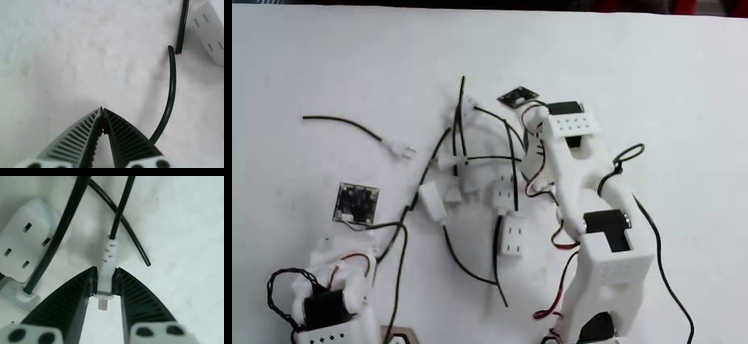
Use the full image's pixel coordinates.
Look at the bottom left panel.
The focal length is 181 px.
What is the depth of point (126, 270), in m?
0.13
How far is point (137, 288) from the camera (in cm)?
10.6
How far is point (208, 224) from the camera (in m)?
0.11
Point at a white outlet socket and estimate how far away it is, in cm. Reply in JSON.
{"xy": [23, 242], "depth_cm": 10.7}
